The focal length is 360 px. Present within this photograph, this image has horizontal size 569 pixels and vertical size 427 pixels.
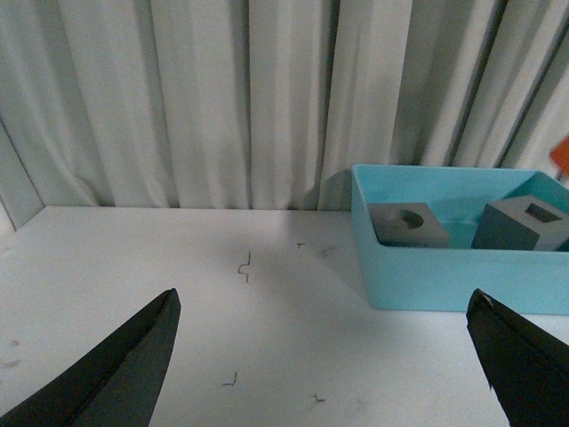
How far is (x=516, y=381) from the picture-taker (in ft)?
0.266

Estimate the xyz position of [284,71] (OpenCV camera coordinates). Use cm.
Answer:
(0.1, -21.3, 51.3)

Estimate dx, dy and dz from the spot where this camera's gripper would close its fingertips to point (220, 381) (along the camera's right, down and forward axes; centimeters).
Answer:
(-7.6, 14.7, 26.5)

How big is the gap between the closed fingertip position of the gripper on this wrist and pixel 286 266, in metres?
0.423

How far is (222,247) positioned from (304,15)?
35.2cm

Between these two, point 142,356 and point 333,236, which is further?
point 333,236

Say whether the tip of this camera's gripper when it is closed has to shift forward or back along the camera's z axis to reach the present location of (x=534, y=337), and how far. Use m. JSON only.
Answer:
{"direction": "back", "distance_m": 0.023}

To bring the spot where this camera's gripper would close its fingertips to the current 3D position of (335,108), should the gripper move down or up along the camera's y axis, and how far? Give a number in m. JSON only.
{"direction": "up", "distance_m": 0.188}

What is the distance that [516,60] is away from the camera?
509 millimetres

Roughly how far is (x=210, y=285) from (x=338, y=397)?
0.225m

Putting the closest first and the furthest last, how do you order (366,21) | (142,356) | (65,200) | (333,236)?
(142,356) → (366,21) → (333,236) → (65,200)

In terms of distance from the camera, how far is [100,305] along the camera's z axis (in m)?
0.454

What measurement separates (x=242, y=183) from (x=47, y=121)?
32.5 centimetres

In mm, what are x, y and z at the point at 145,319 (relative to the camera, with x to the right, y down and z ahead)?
(-33, 24, 84)

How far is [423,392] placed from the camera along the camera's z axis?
0.356 metres

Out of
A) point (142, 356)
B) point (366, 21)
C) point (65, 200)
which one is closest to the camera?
point (142, 356)

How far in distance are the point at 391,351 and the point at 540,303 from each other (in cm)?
20.2

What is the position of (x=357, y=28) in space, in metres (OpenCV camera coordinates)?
(0.099, -0.255, 0.474)

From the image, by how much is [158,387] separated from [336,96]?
0.502 meters

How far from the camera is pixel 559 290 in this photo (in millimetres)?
416

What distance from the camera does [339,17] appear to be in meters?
0.481

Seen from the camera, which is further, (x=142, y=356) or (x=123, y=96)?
(x=123, y=96)

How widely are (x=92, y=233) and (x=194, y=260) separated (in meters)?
0.192

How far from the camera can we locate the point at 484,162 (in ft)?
1.949

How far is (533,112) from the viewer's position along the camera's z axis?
0.553 m

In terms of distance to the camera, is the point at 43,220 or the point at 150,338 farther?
the point at 43,220

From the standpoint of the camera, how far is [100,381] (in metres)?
0.066
